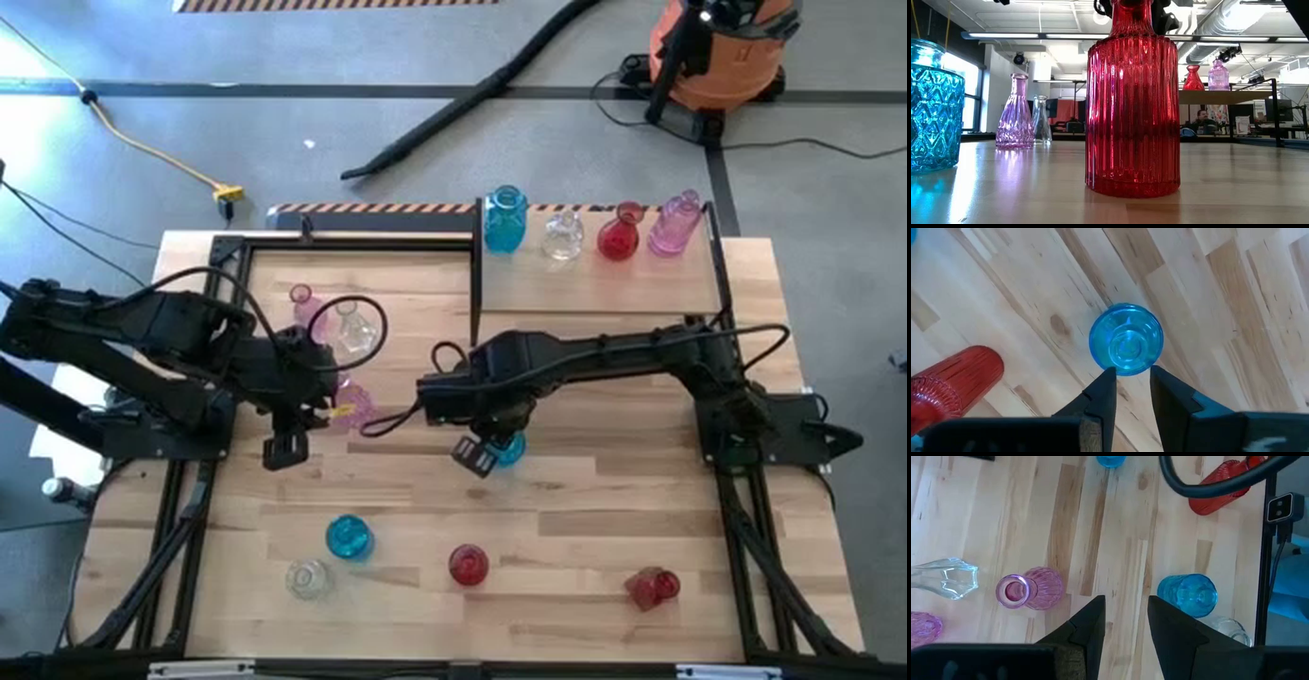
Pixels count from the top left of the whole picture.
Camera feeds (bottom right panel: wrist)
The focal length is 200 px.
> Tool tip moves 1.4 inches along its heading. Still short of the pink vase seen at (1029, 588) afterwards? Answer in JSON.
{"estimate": true}
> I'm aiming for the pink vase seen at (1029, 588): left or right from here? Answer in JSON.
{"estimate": "left"}
